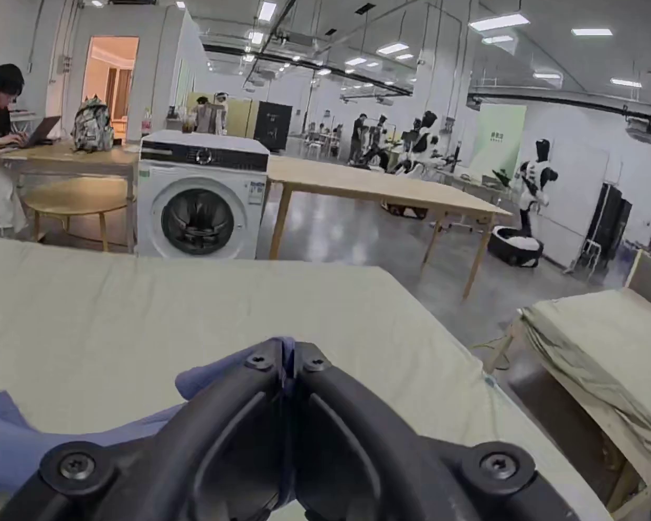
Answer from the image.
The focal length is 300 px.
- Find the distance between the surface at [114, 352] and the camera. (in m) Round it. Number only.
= 0.44
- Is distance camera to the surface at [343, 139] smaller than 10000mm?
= yes
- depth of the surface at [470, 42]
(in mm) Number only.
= 5082
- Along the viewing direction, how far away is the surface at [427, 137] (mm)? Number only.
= 3747
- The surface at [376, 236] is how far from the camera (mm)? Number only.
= 3347
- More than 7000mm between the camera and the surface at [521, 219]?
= no
